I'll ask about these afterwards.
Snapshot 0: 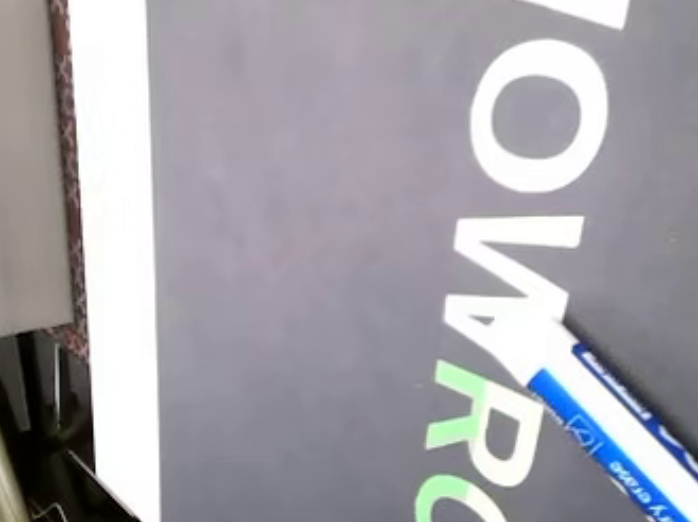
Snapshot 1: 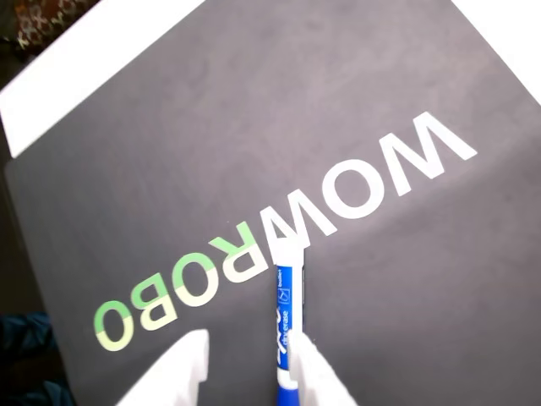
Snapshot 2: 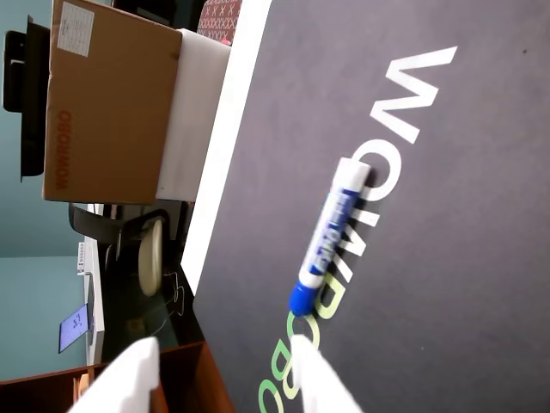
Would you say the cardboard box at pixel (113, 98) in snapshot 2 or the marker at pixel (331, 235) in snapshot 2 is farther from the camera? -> cardboard box
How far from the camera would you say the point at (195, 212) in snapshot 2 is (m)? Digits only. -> 0.456
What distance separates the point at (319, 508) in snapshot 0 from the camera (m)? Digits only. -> 0.304
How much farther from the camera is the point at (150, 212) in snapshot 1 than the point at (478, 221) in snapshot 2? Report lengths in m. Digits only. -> 0.105
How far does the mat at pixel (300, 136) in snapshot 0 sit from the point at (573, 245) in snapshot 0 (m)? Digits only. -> 0.113
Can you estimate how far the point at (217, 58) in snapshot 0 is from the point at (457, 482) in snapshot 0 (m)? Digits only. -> 0.190
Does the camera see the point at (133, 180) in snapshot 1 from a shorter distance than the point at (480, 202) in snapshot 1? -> nope
